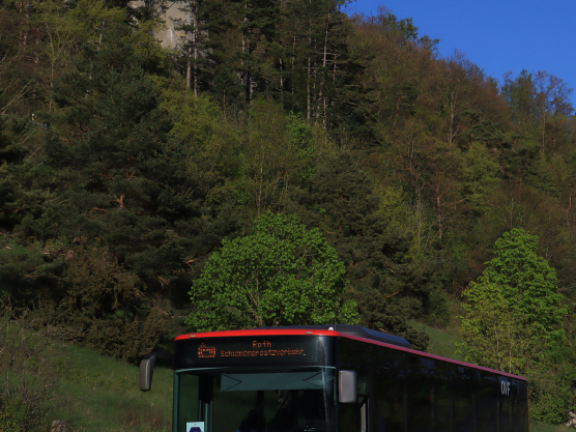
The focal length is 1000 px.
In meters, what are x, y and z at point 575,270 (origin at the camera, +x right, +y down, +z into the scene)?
(22.55, 4.31, 77.03)

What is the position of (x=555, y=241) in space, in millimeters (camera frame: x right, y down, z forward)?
(21232, 2059, 77938)

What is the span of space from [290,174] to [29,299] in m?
31.1

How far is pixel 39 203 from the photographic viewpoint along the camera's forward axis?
149ft

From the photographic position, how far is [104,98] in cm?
5266

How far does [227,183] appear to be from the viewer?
69344 millimetres

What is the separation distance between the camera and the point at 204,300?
4732 centimetres

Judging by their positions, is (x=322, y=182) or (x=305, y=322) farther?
(x=322, y=182)

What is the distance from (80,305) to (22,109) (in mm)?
22835

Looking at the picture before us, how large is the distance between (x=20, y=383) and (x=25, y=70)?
50178mm

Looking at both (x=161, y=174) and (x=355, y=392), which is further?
(x=161, y=174)

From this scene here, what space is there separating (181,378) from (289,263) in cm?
3169

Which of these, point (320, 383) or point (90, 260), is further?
point (90, 260)

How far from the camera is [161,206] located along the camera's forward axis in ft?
164

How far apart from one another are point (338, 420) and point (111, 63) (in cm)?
4754

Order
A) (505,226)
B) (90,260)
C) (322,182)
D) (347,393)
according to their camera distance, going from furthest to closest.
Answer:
(505,226) > (322,182) > (90,260) > (347,393)

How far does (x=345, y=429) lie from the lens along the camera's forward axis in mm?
15320

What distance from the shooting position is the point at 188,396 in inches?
630

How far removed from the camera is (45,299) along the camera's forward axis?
44488mm

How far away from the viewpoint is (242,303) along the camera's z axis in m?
46.0

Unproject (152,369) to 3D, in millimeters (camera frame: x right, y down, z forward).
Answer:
(-2113, 2414, 15857)

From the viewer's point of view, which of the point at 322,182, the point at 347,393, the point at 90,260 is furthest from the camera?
the point at 322,182

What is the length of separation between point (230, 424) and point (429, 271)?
158ft
